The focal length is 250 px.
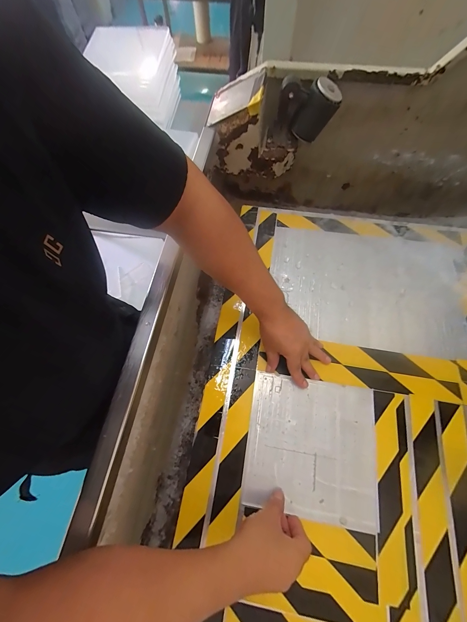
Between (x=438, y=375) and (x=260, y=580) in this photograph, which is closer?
(x=260, y=580)

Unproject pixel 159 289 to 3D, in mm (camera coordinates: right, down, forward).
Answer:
(-111, -32, 374)

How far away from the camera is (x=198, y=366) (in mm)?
650

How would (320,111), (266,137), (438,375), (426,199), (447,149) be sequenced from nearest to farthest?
1. (438,375)
2. (320,111)
3. (266,137)
4. (447,149)
5. (426,199)

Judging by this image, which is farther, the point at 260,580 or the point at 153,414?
the point at 153,414

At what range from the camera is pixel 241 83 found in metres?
0.528

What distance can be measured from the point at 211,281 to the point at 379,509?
590mm

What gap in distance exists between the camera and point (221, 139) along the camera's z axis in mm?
554

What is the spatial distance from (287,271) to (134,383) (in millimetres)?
369

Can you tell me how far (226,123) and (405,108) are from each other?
395mm

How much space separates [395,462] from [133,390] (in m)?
0.421

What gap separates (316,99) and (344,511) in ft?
2.411

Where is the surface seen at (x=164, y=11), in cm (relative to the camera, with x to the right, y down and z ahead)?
(-50.1, -218.6, 182.4)

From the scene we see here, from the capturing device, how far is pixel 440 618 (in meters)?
0.332

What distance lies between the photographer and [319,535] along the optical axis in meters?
0.367

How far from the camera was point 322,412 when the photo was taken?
1.409ft

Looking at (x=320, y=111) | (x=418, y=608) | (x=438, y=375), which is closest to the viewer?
(x=418, y=608)

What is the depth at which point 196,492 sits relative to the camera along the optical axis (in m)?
0.390

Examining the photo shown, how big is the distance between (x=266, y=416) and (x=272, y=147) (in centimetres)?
58.4

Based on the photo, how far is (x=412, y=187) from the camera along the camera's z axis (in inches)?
28.04

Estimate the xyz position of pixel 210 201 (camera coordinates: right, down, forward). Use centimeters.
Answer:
(-2.8, -13.6, 31.0)

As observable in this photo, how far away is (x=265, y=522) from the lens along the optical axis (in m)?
0.322

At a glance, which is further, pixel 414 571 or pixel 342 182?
pixel 342 182
